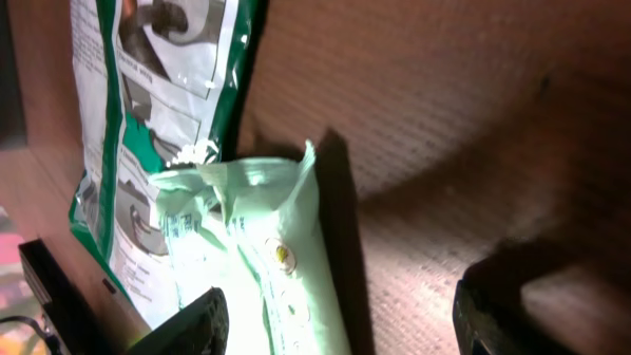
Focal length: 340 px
Question: How far ahead of the fingertips, in the direction they point, is the package at (160,49) in inches? Answer in JSON.
Answer: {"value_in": 2.7}

Question: Quick one: lateral offset from the jaws to the package at (160,49) in inches? Answer in JSON. Use signs: + is left.
Answer: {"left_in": 2.6}

